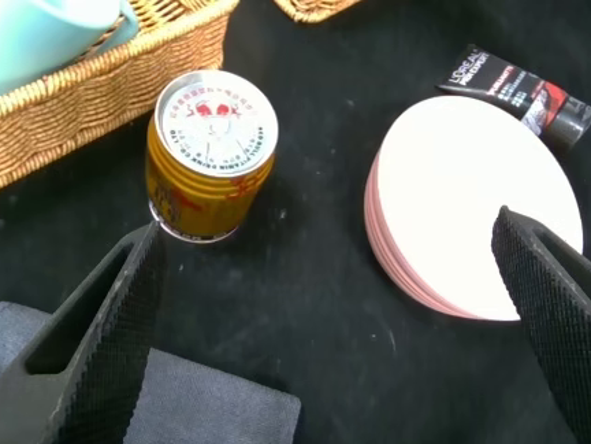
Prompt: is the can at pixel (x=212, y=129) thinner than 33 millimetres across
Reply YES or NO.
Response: NO

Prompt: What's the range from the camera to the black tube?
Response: ~383 millimetres

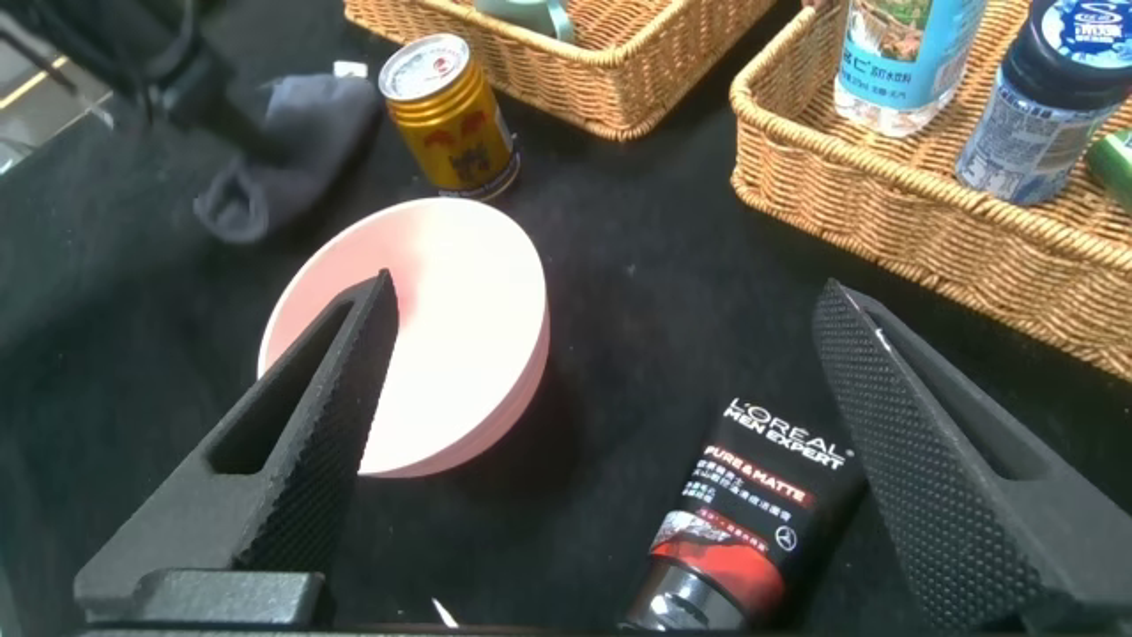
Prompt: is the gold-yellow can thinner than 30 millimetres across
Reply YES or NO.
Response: NO

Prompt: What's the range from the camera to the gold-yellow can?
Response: ~341 millimetres

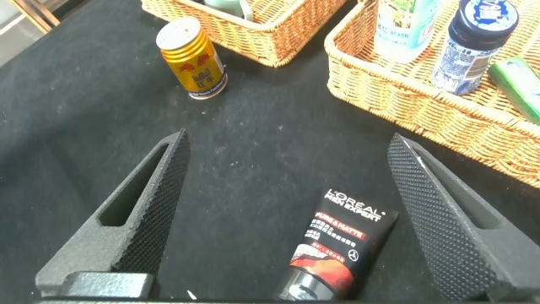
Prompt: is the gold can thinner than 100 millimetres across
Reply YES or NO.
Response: YES

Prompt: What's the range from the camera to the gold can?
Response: ~332 millimetres

